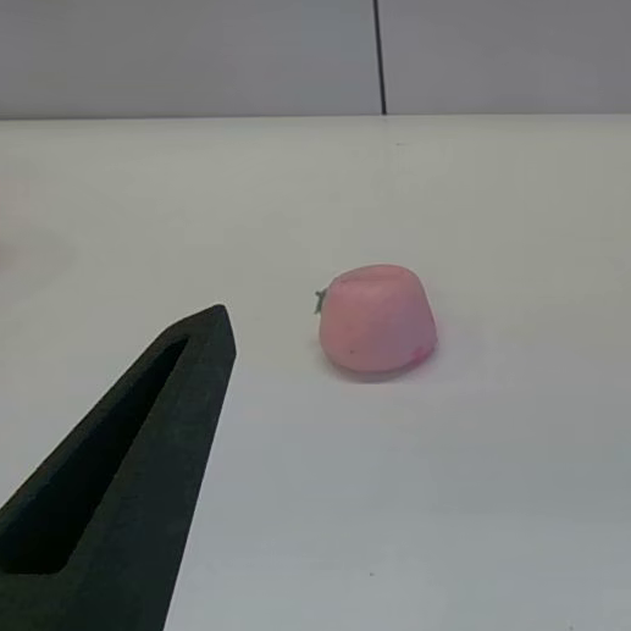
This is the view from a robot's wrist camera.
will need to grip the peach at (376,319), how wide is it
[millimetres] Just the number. 64
